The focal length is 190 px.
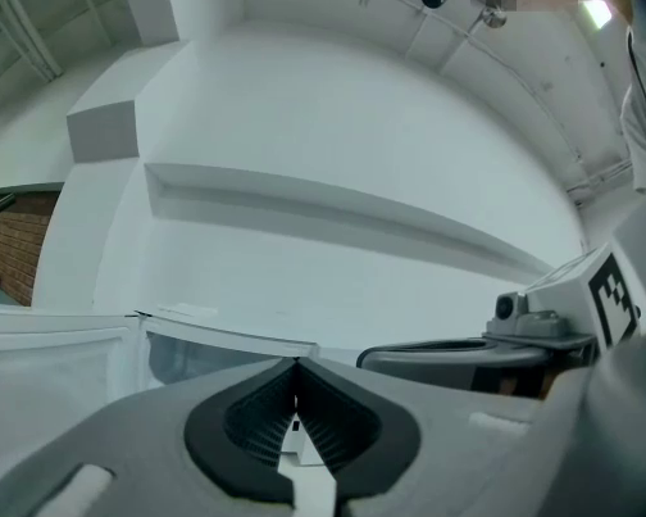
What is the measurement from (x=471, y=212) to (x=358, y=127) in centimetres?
65.5

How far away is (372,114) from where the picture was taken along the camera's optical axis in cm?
80.1

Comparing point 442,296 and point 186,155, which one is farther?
point 442,296

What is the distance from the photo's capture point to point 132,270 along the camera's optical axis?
51.7 centimetres

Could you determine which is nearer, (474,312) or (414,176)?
(414,176)

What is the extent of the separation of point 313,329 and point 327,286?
16.9cm

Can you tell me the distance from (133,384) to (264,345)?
27.5 cm

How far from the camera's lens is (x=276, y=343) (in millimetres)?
328

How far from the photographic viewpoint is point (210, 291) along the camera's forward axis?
62.7 cm

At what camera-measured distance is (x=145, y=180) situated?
1.721ft

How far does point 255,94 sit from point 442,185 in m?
0.930

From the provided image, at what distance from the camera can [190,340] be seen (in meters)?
0.288

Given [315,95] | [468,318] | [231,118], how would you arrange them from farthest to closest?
[468,318], [315,95], [231,118]

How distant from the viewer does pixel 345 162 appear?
0.685m

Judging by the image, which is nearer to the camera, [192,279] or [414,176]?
[192,279]

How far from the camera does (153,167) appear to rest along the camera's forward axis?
0.525 meters

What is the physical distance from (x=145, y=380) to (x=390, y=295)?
84.1cm

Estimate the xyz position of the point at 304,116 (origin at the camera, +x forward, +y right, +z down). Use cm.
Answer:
(69.9, -6.3, -59.2)

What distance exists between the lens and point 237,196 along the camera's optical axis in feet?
2.369

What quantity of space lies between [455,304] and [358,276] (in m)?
0.559

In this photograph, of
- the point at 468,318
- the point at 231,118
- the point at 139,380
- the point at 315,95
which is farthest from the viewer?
the point at 468,318

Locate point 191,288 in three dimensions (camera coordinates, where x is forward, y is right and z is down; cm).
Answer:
(61.1, -48.2, 10.8)

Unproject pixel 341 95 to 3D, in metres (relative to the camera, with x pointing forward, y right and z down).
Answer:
(0.790, 0.110, -0.793)
